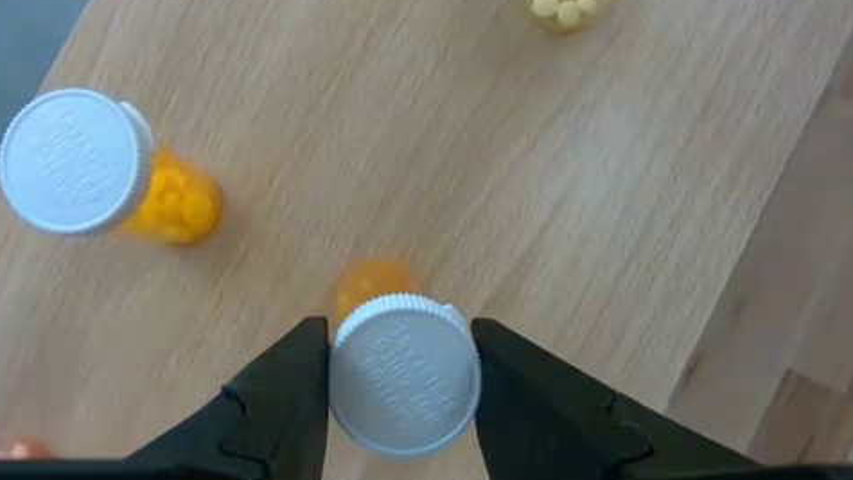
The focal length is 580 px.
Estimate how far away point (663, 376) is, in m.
0.151
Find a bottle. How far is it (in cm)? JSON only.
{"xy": [90, 178], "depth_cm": 10.1}
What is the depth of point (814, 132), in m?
0.293
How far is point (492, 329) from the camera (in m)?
0.100
